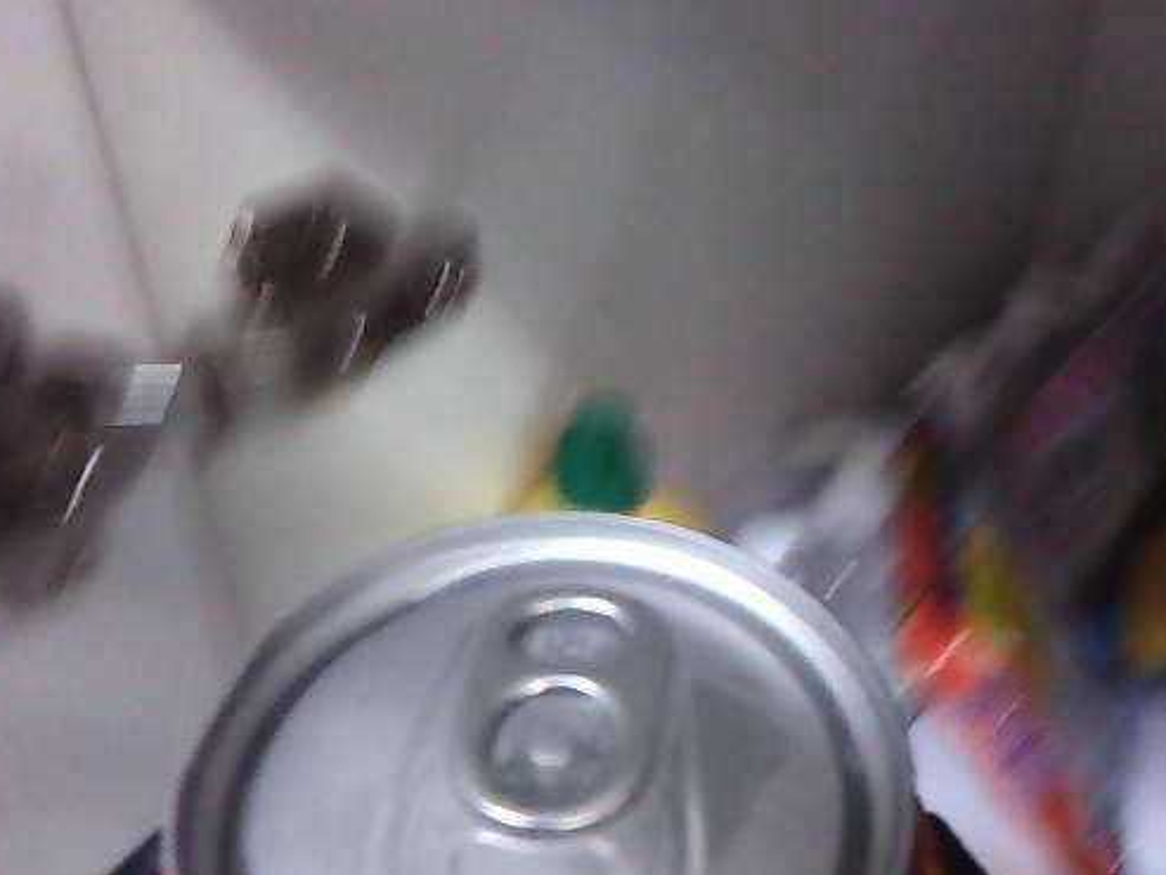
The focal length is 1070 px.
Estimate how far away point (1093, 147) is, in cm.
65.4
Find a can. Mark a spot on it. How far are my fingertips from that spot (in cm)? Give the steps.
Where the fingertips would meet: pixel (565, 829), depth ≈ 9.6 cm
Can: pixel (561, 746), depth ≈ 8.3 cm
Ahead = object depth - fingertip depth = 8.3 - 9.6 = -1.3 cm
Right of the fingertips ≈ 0.1 cm
Down from the fingertips ≈ -1.1 cm
Total distance = sqrt(ahead^2 + right^2 + down^2) = sqrt((-1.3)^2 + 0.1^2 + (-1.1)^2) = 1.7 cm
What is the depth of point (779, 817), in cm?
8.0
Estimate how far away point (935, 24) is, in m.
0.455
